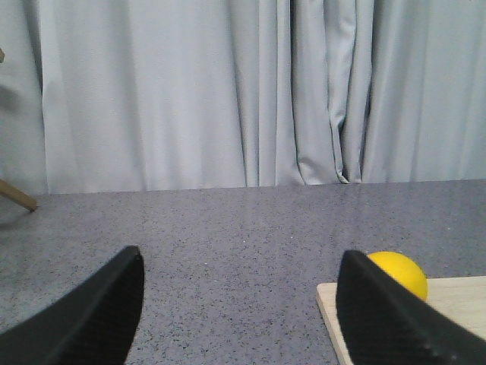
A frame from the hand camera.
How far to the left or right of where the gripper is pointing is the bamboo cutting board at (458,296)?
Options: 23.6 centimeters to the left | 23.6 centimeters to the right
23.6 centimeters to the right
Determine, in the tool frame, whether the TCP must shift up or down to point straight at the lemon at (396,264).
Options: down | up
down
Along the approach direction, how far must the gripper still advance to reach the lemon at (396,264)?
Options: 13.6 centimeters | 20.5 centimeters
20.5 centimeters
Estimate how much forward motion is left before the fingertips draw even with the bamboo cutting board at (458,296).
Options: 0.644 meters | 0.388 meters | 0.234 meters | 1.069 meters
0.234 meters
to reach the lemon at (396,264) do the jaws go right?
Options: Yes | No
Yes
